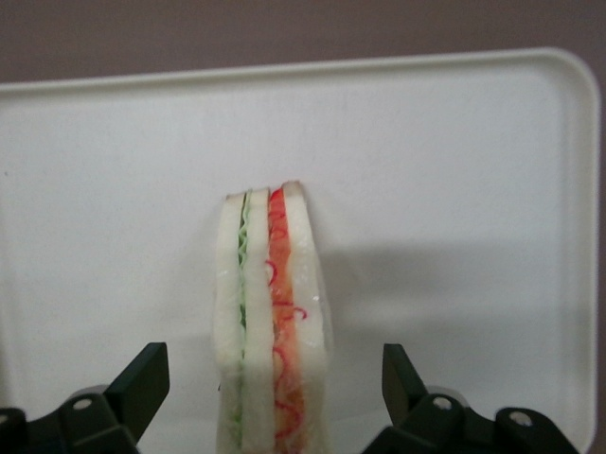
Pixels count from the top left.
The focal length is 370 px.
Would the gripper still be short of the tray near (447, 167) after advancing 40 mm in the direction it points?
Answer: Yes.
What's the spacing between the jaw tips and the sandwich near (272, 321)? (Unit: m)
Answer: ~0.021 m.
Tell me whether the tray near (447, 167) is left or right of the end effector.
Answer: Right.
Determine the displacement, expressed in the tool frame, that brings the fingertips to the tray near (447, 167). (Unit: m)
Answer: Right 0.099 m; up 0.080 m; forward 0.073 m.
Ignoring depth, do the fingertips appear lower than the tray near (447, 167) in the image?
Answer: Yes.
